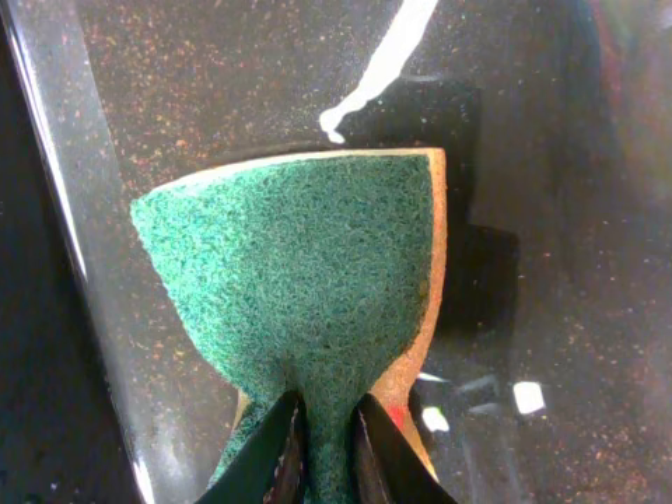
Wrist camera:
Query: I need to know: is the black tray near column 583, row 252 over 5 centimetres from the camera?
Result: yes
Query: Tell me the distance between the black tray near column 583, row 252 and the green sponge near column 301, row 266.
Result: 6.4 centimetres
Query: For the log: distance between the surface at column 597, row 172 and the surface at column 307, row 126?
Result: 6.3 centimetres
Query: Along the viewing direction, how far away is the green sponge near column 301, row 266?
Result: 8.2 centimetres
